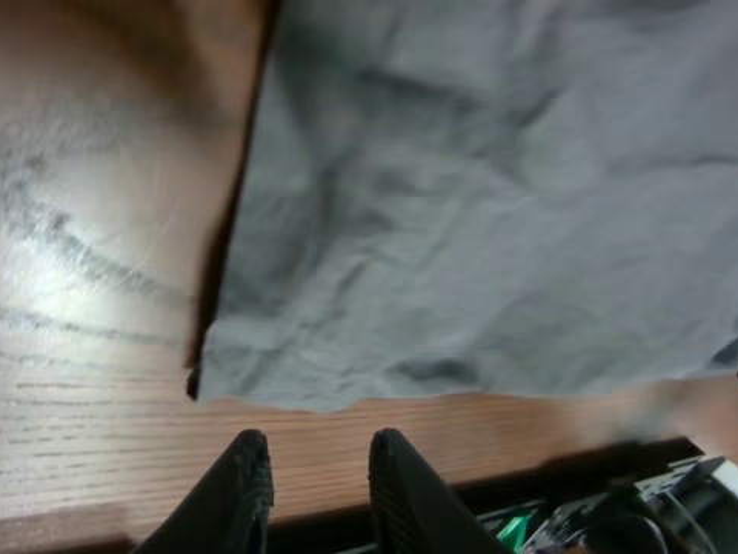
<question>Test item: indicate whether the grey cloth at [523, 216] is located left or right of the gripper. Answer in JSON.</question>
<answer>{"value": "right"}</answer>
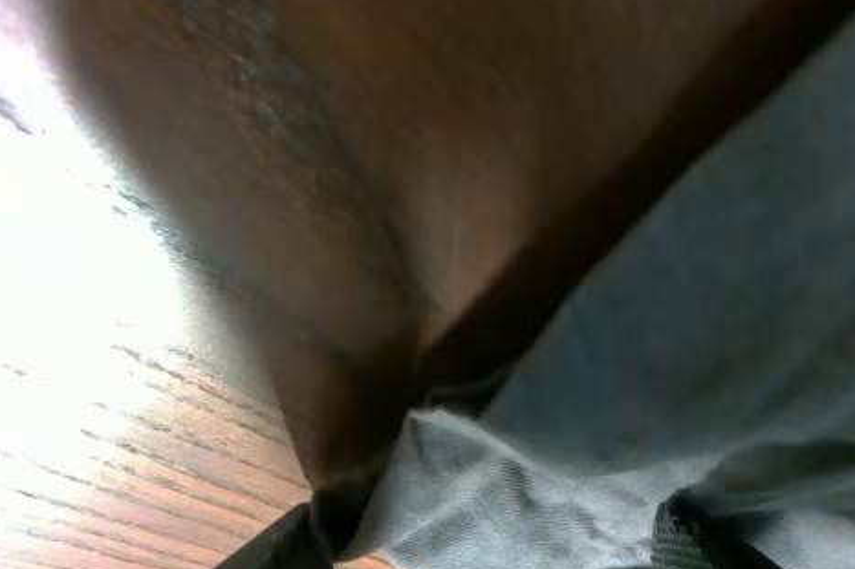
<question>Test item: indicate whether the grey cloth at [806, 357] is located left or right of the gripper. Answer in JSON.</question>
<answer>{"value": "right"}</answer>
